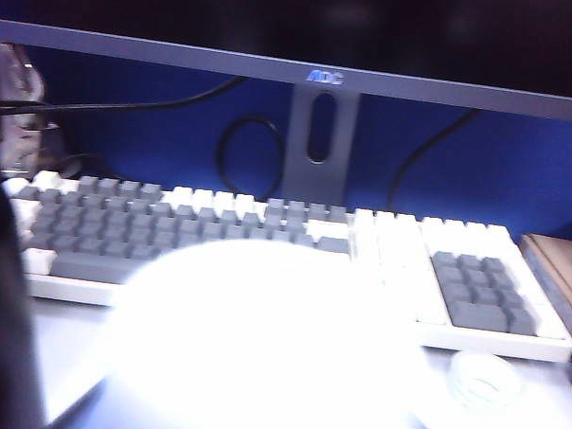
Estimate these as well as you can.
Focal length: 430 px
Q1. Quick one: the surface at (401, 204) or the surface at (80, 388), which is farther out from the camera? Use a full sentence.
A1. Out of the surface at (80, 388) and the surface at (401, 204), the one further from the camera is the surface at (401, 204).

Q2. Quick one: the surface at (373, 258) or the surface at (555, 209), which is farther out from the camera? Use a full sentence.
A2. Out of the surface at (555, 209) and the surface at (373, 258), the one further from the camera is the surface at (555, 209).

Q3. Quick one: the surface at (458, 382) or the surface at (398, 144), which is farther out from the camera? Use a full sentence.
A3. Out of the surface at (398, 144) and the surface at (458, 382), the one further from the camera is the surface at (398, 144).

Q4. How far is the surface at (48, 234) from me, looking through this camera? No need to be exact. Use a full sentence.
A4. From the look of it, the surface at (48, 234) is 13 inches from the camera.

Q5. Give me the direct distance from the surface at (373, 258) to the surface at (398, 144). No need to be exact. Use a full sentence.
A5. The distance separating the surface at (373, 258) and the surface at (398, 144) is roughly 6 inches.

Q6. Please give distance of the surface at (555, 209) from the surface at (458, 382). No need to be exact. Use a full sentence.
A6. The vector from the surface at (555, 209) to the surface at (458, 382) has a length of 11 inches.

